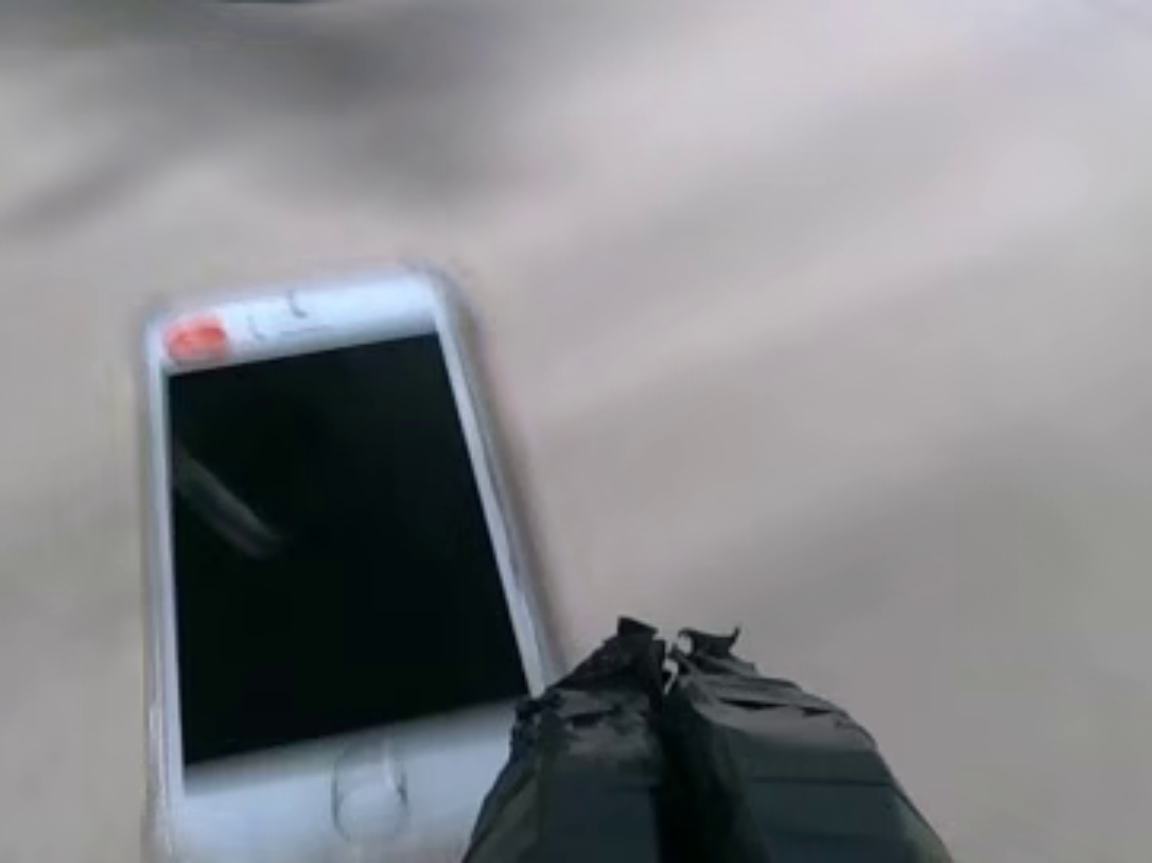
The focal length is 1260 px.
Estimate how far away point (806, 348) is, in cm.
24.3
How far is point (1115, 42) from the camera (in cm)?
30.3
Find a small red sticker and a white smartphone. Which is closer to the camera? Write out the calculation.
Small red sticker: pixel (198, 339), depth ≈ 24.7 cm
White smartphone: pixel (345, 641), depth ≈ 20.1 cm
Comparison: 20.1 < 24.7
Answer: white smartphone
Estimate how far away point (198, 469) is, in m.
0.225
